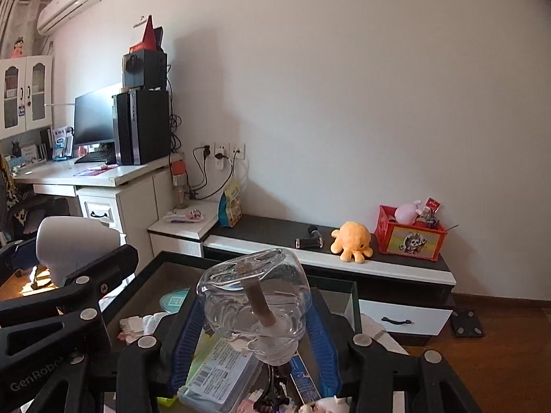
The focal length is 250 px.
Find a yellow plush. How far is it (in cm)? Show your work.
Location: (353, 237)
Endpoints: (351, 260), (353, 221)
Size in pixels = sqrt((353 - 351)**2 + (260 - 221)**2) = 39 px
Physical size ~ 16.6 cm
Depth = focal length * physical size / size in pixels = 250 * 16.6 / 39 = 106.4 cm
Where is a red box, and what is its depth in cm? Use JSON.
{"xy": [414, 241], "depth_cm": 99.4}
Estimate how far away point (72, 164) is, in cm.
132.4
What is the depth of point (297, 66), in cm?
101.6
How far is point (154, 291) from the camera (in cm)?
33.5
